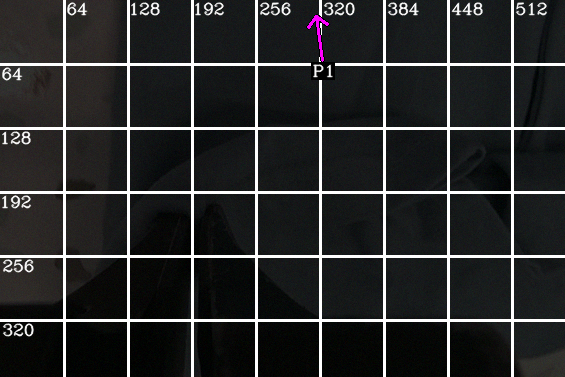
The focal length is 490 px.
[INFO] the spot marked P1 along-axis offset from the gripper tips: 2.7 inches
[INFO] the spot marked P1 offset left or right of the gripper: 1.7 inches right
